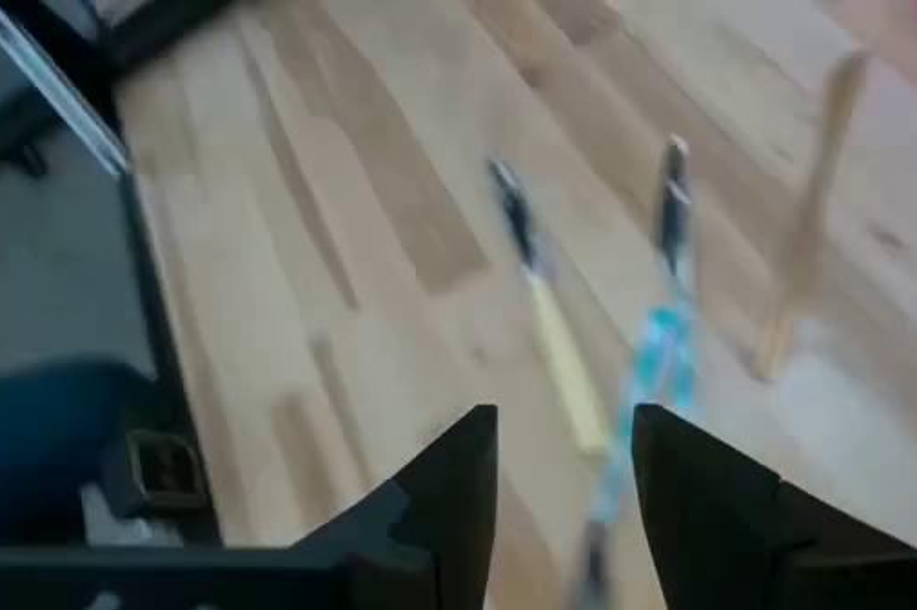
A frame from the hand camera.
* **gap fingertips the stick at (807, 204):** 11.2 inches
* **fingertips → the knife at (558, 354):** 9.3 inches
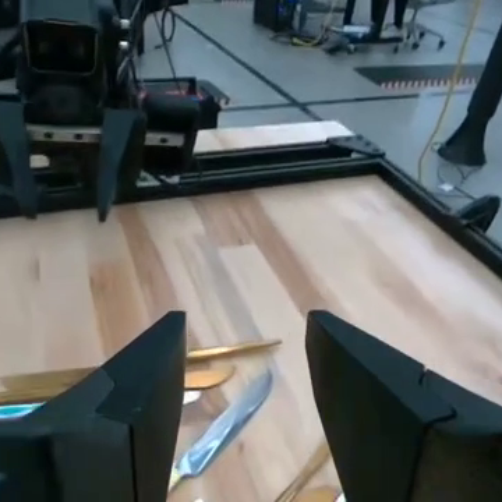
* **gap fingertips the blade:** 9.2 inches
